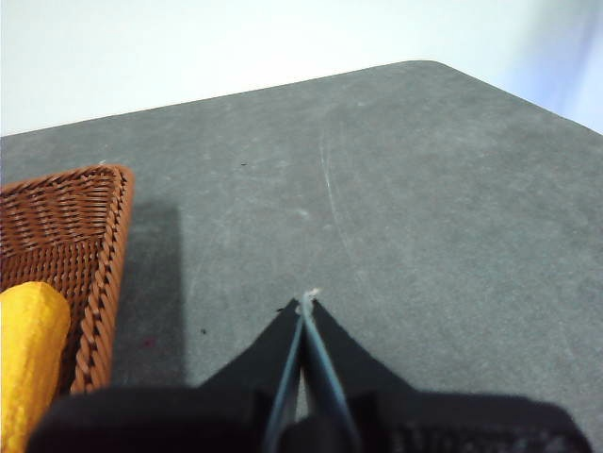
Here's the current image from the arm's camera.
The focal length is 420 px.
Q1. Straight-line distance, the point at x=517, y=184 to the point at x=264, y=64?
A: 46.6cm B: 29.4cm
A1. A: 46.6cm

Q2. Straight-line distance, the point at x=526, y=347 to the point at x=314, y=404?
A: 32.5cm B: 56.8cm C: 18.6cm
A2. C: 18.6cm

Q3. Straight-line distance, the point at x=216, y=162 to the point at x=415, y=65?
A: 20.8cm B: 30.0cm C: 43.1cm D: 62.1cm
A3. C: 43.1cm

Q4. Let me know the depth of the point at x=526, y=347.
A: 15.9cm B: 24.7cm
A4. B: 24.7cm

